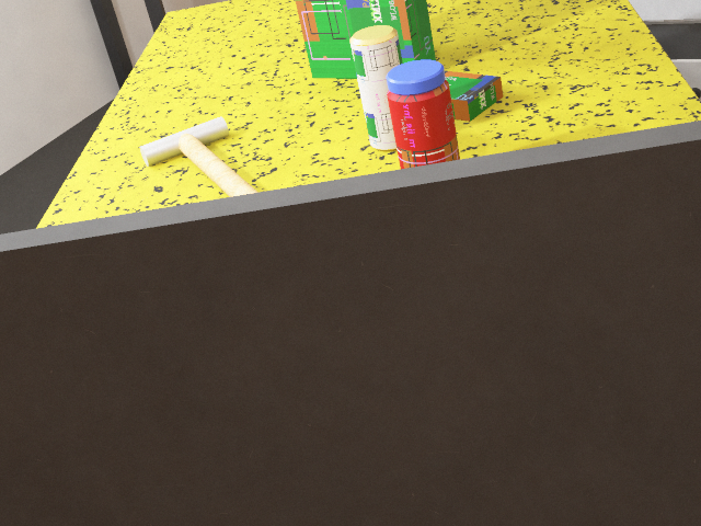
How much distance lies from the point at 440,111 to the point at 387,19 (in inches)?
14.17

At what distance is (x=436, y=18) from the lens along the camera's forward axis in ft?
4.931

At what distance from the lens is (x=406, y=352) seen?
0.529m

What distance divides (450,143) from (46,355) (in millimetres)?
544

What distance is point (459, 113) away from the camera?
116.1cm

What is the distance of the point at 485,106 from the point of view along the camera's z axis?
117.5 centimetres

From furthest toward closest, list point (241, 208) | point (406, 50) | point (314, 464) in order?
point (406, 50) > point (314, 464) > point (241, 208)

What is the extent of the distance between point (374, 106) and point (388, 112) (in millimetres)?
17

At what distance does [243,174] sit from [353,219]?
2.241ft

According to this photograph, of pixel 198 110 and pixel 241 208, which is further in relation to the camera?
pixel 198 110

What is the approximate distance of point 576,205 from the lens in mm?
480

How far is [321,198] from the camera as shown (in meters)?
0.484

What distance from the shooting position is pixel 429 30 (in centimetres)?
131.9

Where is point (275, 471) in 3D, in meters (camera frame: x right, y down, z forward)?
(-0.044, 0.122, 0.577)

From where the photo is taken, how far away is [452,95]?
116.3 cm

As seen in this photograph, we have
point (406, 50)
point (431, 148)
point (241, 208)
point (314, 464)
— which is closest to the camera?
point (241, 208)

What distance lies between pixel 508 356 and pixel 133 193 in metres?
0.739

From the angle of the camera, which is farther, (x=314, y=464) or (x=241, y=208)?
(x=314, y=464)

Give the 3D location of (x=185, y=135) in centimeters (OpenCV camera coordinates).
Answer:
(-20.5, -15.9, 122.6)

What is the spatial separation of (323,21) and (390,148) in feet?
0.949

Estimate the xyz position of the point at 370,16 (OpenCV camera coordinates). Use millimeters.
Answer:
(26, -320, 1285)

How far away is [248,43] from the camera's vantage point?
157.9cm

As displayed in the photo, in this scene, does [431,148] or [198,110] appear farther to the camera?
[198,110]
